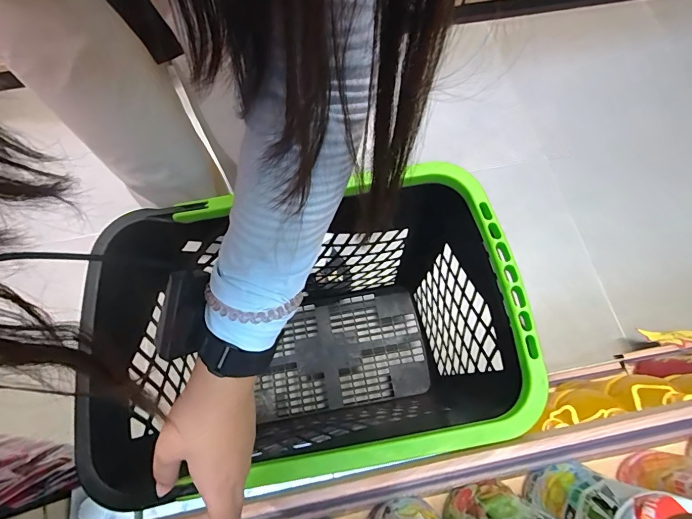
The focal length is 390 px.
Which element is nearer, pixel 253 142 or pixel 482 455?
pixel 253 142

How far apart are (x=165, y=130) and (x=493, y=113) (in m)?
1.331

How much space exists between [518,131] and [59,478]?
5.149 feet

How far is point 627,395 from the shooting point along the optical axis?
594mm

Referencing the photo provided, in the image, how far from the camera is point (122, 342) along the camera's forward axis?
576 millimetres

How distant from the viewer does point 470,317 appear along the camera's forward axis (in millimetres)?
648

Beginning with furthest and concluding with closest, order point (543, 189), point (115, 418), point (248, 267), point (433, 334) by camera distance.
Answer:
point (543, 189) → point (433, 334) → point (115, 418) → point (248, 267)

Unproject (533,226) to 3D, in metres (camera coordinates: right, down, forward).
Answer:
(0.639, -0.114, 1.309)

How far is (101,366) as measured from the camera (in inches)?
20.66

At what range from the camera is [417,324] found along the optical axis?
953 mm

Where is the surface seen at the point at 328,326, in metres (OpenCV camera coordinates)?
(-0.043, 0.166, 0.957)

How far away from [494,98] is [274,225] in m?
1.517

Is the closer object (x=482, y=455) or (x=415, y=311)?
(x=482, y=455)

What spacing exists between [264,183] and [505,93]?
4.976 feet

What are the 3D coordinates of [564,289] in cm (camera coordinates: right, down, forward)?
(65.0, 9.0, 114.1)

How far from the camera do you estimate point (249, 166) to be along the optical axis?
0.249 meters

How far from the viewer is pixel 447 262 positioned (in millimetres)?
712

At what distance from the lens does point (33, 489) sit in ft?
1.614

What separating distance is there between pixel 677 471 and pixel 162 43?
0.654m

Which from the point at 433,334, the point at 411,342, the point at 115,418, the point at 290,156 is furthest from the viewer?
the point at 411,342

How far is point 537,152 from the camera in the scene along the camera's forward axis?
132.9 cm

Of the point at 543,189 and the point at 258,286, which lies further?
the point at 543,189

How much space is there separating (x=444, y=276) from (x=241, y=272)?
542 millimetres
